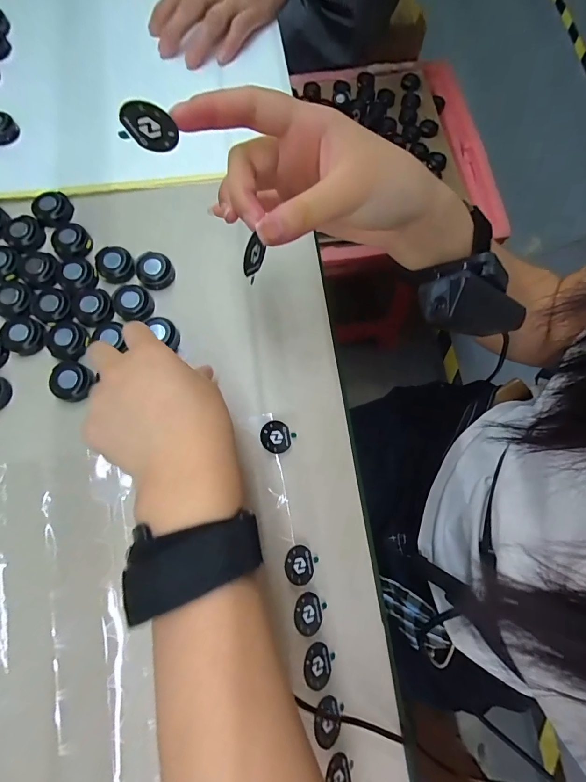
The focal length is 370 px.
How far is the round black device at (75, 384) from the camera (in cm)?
27.9
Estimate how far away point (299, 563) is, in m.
0.247
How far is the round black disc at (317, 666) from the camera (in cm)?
23.2
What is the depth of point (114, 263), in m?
0.301
